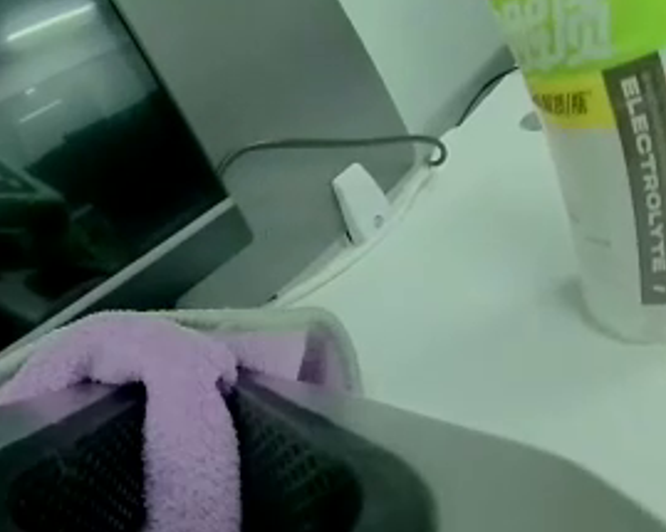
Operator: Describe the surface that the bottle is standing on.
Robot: It stands on a smooth, plain white tabletop.
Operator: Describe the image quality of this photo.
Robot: The photo is soft and slightly blurry, with a greenish tint.
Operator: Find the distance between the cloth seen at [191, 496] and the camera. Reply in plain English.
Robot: Relative to the camera, the cloth seen at [191, 496] sits at a depth of 0.09 m.
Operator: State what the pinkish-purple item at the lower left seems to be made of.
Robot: Fluffy terry-like fabric
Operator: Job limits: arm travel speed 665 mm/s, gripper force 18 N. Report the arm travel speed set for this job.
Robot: 665 mm/s
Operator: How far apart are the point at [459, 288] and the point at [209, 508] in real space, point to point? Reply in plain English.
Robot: The segment joining the point at [459, 288] and the point at [209, 508] has a length of 0.20 m.
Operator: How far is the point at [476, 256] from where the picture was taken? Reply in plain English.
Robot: The distance from the camera to the point at [476, 256] is 0.27 m.
